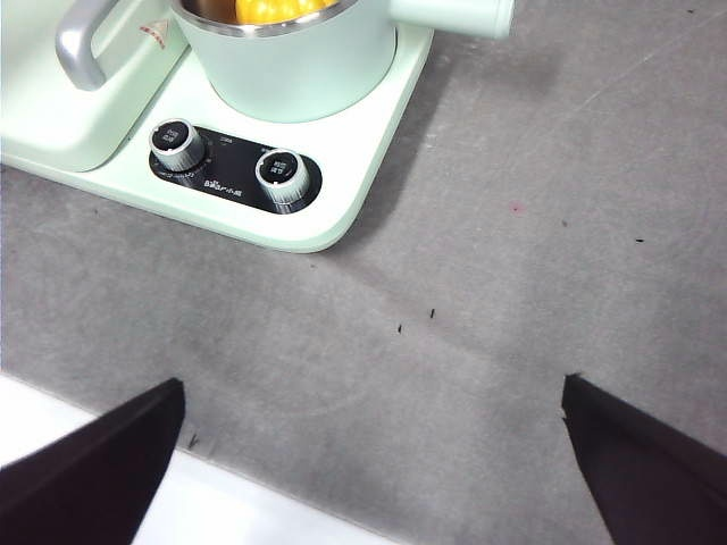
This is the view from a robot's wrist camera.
1. In the wrist camera image, what side-to-side and up-down translation aligns the tool tip with the chrome handle at <82, 19>? In centimetres, please. Round it.
left: 20, then up: 11
2. fingertips to the lid at <59, 125> under 20 cm?
no
3. I need the approach-axis distance from the fingertips to the chrome handle at <82, 19>. In centimetres, please. Round it.
29
